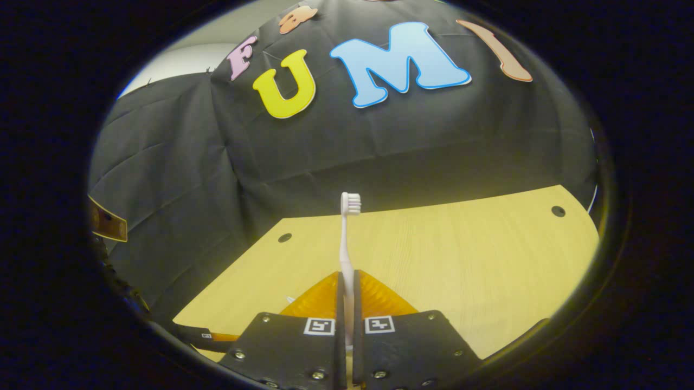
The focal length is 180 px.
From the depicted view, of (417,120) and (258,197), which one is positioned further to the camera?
(258,197)

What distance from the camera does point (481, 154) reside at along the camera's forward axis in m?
0.360

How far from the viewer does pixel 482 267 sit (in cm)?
21.6

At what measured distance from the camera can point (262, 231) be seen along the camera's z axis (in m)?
0.977

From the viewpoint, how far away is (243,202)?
958 mm

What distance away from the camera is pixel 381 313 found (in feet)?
0.243

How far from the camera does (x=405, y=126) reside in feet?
1.441

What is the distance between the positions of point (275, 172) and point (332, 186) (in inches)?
12.10

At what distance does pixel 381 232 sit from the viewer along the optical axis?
428mm

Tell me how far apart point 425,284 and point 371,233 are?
22.0cm

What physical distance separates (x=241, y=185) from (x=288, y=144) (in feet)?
1.641

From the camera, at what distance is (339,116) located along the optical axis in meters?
0.527

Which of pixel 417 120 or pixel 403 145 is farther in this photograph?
pixel 403 145

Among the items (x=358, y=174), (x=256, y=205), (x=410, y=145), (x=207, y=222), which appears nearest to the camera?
(x=410, y=145)

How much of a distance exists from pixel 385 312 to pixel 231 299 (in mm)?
438

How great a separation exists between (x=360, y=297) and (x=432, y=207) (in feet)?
1.440

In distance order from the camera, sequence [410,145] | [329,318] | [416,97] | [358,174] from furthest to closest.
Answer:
[358,174] → [410,145] → [416,97] → [329,318]

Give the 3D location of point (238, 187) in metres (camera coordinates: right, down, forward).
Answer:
(-0.692, -0.085, 0.942)

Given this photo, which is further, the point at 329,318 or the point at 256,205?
the point at 256,205

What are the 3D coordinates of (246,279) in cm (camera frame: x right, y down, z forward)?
(-27.3, 24.3, 36.3)

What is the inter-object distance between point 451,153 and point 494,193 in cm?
20.0

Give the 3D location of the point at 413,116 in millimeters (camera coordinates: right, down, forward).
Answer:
(184, -263, 411)

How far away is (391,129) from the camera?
0.467 metres
